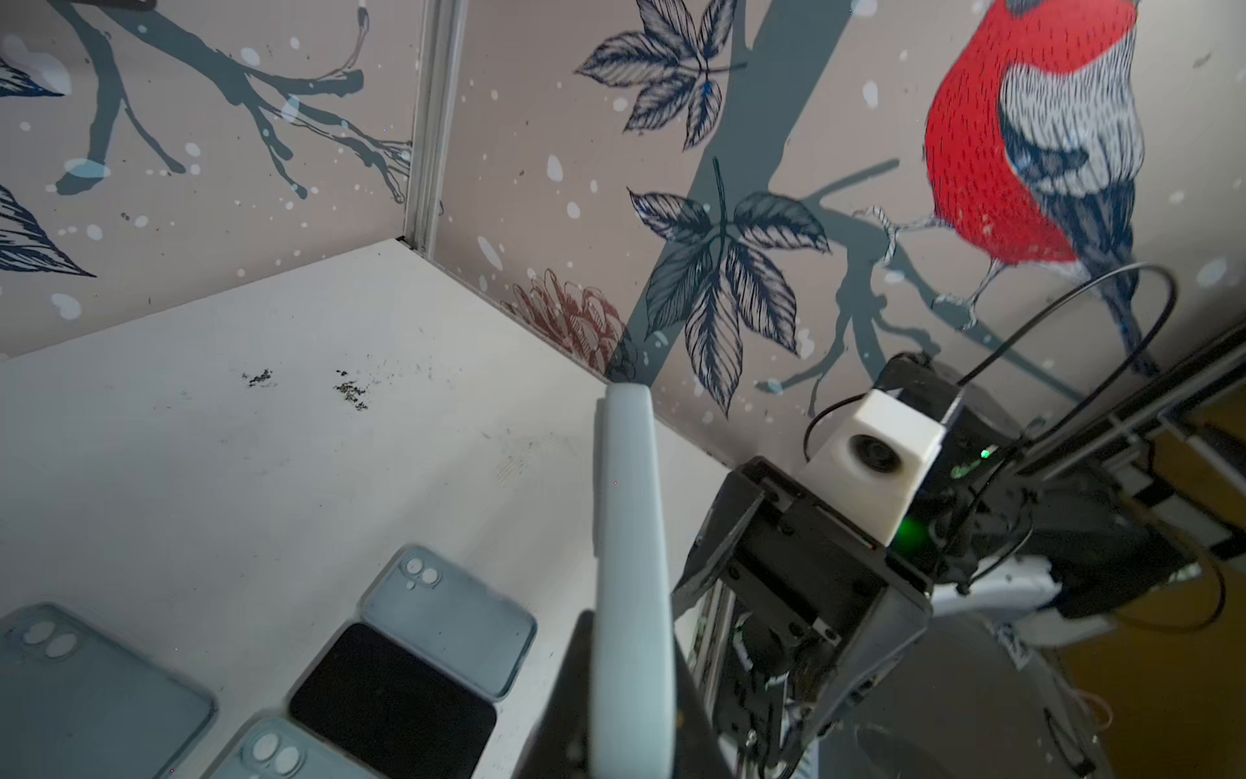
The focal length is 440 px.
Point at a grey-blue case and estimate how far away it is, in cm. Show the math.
Location: (464, 628)
Opposite edges: (381, 576), (521, 664)
Apparent size = √((521 - 381)² + (664 - 576)²) = 165 px
Real size ≈ 15.2 cm
Distance = focal length · real size / apparent size = 440 · 15.2 / 165 = 40.5 cm
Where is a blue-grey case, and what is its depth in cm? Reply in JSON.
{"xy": [244, 755], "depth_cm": 30.3}
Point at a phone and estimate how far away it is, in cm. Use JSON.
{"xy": [374, 699], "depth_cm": 34.6}
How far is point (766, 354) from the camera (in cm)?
66.8
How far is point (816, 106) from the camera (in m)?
0.500
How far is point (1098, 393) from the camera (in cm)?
53.1
